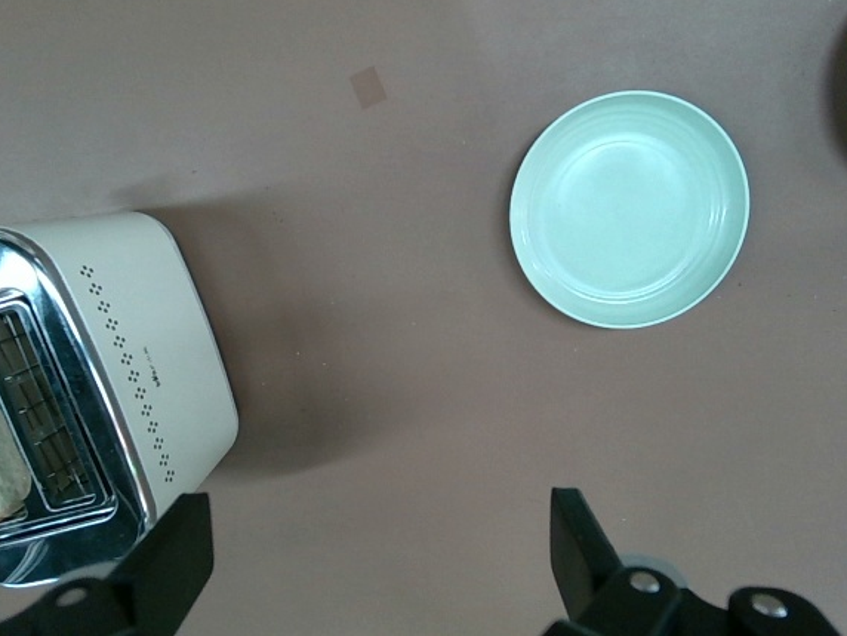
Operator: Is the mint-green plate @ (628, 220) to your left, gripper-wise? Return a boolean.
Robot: false
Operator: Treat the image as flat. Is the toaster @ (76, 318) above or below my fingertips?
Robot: above
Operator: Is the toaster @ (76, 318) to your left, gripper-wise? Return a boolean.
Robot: true
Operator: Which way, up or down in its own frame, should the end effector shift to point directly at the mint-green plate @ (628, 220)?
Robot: up
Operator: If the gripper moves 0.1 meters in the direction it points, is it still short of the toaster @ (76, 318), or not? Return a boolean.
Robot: true
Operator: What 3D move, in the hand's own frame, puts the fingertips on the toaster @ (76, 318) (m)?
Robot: 0.212 meters to the left / 0.024 meters up / 0.206 meters forward
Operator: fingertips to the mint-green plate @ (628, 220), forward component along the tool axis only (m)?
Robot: 0.345 meters
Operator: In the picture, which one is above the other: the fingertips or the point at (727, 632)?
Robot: the fingertips
